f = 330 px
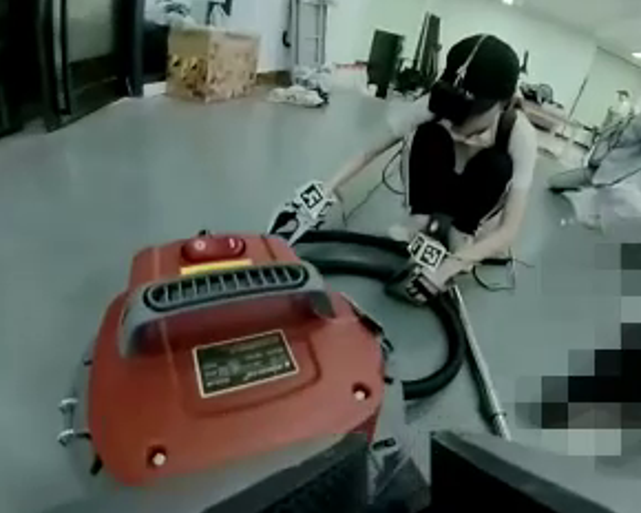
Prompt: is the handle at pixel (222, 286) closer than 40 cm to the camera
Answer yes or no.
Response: Yes

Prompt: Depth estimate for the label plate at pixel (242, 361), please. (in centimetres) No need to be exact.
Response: 20 cm

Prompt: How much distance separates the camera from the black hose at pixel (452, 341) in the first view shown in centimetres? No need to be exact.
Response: 81 cm

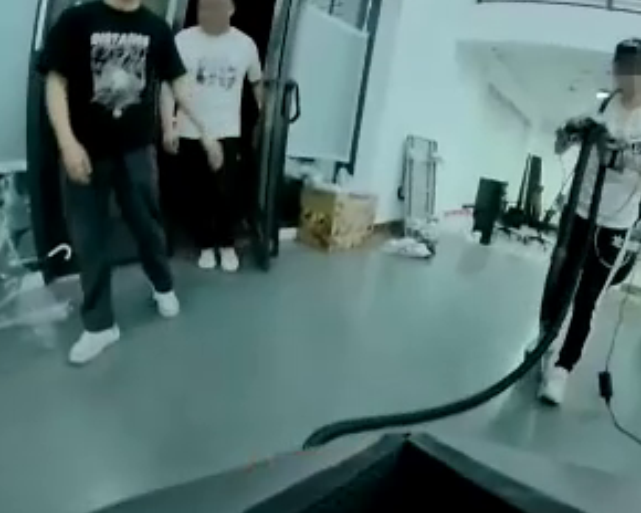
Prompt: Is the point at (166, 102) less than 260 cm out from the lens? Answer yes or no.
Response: Yes

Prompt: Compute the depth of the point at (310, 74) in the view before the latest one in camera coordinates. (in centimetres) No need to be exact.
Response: 306 cm

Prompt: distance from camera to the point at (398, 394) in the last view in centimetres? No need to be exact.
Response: 124 cm

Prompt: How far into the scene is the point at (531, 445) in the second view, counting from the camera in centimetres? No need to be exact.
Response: 95 cm

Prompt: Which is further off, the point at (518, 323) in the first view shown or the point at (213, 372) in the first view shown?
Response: The point at (518, 323) in the first view shown

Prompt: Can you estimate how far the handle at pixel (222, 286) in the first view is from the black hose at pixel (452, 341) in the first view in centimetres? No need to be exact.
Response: 76 cm

